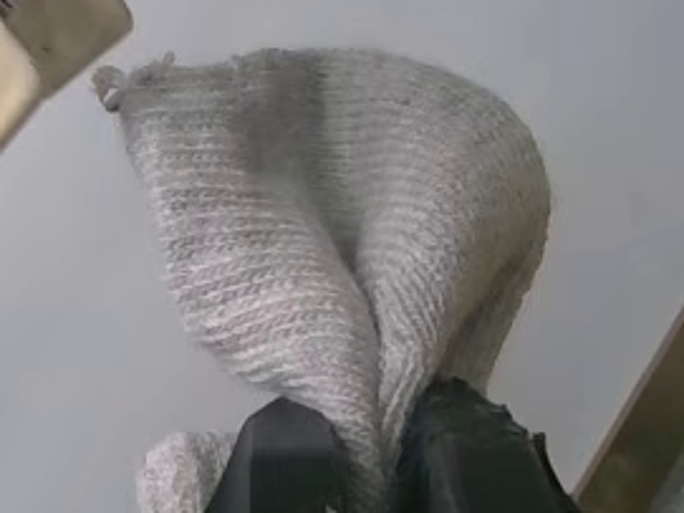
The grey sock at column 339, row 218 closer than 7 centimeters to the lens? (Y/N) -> N.
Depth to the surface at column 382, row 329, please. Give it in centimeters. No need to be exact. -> Roughly 10 centimeters.
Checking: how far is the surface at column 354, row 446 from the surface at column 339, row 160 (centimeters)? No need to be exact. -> Roughly 4 centimeters.
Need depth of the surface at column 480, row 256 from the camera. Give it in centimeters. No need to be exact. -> Roughly 11 centimeters.
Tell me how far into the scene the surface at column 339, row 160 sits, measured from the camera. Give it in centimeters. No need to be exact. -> Roughly 11 centimeters.
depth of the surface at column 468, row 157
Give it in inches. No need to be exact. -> Roughly 4 inches.
